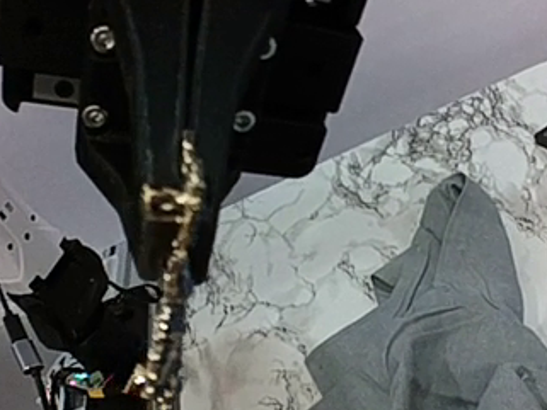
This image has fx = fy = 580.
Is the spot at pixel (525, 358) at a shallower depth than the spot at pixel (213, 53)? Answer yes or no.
No.
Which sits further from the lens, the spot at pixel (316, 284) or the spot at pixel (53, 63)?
The spot at pixel (316, 284).
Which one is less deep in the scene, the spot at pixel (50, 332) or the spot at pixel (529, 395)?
The spot at pixel (529, 395).
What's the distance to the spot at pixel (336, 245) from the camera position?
About 56.2 cm.
